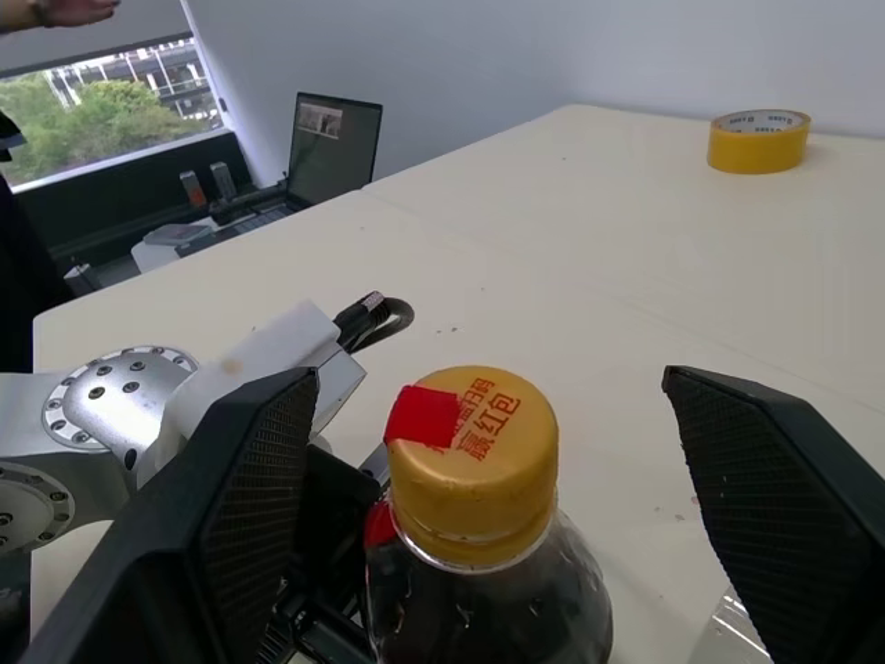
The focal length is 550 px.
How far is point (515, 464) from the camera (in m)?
0.084
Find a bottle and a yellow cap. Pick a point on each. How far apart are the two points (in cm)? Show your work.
Bottle: at (484, 577), depth: about 9.6 cm
Yellow cap: at (474, 501), depth: about 8.2 cm
Difference in the image plane: about 1.8 cm
Depth difference = 9.6 - 8.2 = 1.4 cm
Total distance = sqrt(difference in the image plane^2 + depth difference^2) = sqrt(1.8^2 + 1.4^2) = 2.3 cm
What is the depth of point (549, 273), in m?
0.440
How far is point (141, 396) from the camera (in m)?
0.204
